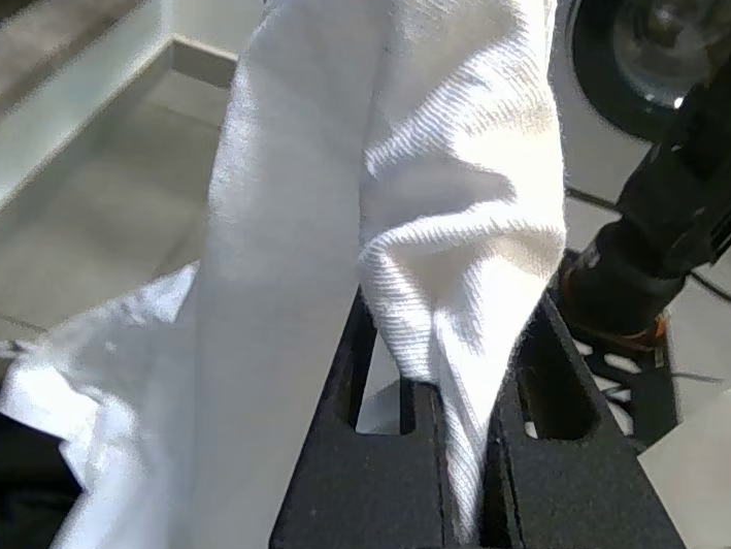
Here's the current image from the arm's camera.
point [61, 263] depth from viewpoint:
1.10 m.
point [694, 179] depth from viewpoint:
0.47 m.
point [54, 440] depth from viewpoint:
0.58 m.
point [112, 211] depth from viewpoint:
1.21 m.
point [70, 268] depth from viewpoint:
1.10 m.
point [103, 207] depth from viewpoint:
1.20 m.
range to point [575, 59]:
1.29 m.
